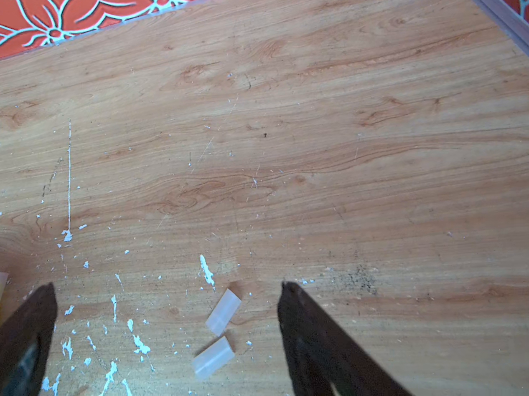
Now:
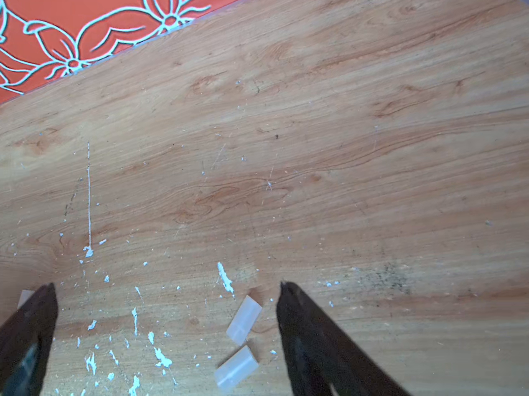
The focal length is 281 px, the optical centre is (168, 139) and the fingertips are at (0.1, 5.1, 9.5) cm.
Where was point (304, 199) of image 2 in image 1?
[287, 199]
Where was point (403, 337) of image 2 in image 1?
[367, 333]
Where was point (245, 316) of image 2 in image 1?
[225, 308]
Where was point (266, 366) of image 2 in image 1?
[241, 355]
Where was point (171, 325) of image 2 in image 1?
[150, 313]
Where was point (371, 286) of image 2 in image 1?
[343, 285]
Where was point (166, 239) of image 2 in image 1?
[149, 229]
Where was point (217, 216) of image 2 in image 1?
[201, 209]
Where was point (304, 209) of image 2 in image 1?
[286, 209]
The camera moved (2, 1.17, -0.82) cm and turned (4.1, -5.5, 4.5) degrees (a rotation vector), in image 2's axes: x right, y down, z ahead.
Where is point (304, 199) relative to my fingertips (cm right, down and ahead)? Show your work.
In image 1: (287, 199)
Lens distortion: small
Without the rotation = (287, 199) rotated by (-4.1, 5.5, -4.5) degrees = (328, 213)
Disparity in x = 328 - 304 = 24 px
Pixels from centre = 328 - 168 = 160 px
Depth = (focal length * move right - pixels from centre * move ahead) / disparity = (281 * 2 - 160 * (-0.82)) / 24 = (562 - (-131.2)) / 24 = 693.2 / 24 = 28.9 cm
Right of the camera: about 14.0 cm
Down from the camera: about 5.7 cm
Offset = (right, down, depth) - fingertips = (14.0, 5.7, 28.9) - (0.1, 5.1, 9.5) = (13.9, 0.6, 19.4) cm
Between the fingers? no
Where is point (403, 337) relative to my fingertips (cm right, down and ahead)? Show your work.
In image 1: (367, 333)
Lens distortion: small
Without the rotation = (367, 333) rotated by (-4.1, 5.5, -4.5) degrees = (442, 363)
Disparity in x = 442 - 403 = 39 px
Pixels from centre = 442 - 168 = 274 px
Depth = (focal length * move right - pixels from centre * move ahead) / disparity = (281 * 2 - 274 * (-0.82)) / 39 = (562 - (-224.68)) / 39 = 786.68 / 39 = 20.2 cm
Right of the camera: about 16.9 cm
Down from the camera: about 13.3 cm
Offset = (right, down, depth) - fingertips = (16.9, 13.3, 20.2) - (0.1, 5.1, 9.5) = (16.8, 8.2, 10.7) cm
Between the fingers? no
